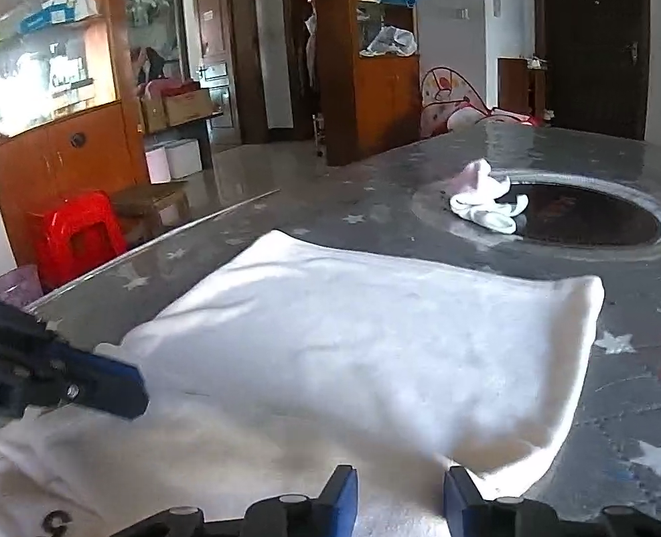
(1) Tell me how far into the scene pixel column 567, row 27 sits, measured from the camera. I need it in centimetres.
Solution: 378.5 cm
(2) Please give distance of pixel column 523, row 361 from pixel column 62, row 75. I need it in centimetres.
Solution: 238.5 cm
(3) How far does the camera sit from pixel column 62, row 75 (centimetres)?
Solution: 194.7 cm
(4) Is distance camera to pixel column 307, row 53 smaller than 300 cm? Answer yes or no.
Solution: no
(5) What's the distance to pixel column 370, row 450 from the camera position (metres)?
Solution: 0.197 m
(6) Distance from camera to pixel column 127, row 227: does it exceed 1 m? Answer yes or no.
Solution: yes
